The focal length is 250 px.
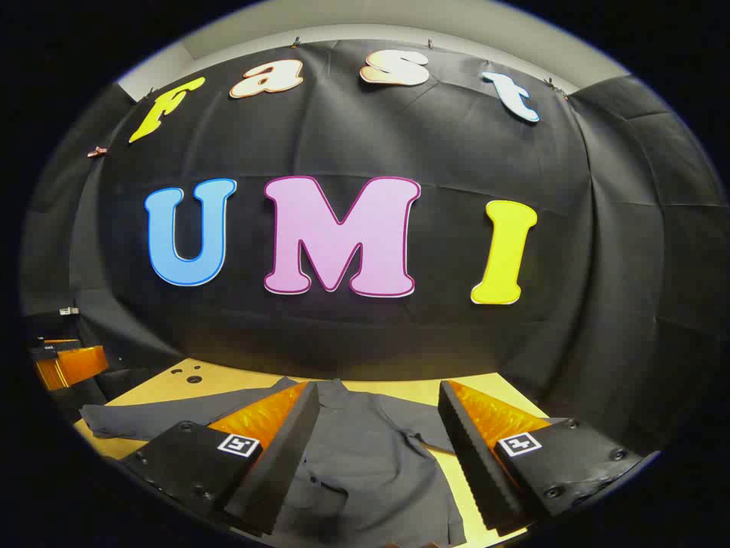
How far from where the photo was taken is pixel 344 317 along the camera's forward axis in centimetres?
64.7

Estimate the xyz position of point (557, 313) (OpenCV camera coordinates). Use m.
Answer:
(0.697, 0.157, 0.674)

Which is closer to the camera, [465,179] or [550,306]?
[465,179]

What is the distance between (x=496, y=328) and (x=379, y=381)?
428 millimetres

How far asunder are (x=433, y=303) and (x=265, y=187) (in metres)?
0.570

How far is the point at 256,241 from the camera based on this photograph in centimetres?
58.7

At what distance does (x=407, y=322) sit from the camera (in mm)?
658

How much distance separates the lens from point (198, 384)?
0.562 metres

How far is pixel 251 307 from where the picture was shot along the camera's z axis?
628 millimetres

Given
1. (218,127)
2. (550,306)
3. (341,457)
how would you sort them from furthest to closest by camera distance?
(550,306) > (218,127) > (341,457)

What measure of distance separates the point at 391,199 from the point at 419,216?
0.086m

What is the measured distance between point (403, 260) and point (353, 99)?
53.7 cm

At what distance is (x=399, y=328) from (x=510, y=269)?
38.3 cm

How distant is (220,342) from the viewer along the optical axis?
65.0 centimetres

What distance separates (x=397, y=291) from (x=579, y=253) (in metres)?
0.710

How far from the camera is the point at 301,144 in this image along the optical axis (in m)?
0.535

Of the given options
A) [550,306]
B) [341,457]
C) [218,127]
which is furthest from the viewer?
[550,306]

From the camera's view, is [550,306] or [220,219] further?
[550,306]

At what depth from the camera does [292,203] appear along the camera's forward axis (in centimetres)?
56.7

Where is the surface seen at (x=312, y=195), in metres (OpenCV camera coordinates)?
(-0.130, -0.221, 0.565)

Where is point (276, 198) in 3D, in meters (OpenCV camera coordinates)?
(-0.225, -0.218, 0.562)

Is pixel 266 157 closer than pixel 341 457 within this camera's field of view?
No

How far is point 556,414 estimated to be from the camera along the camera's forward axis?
548mm
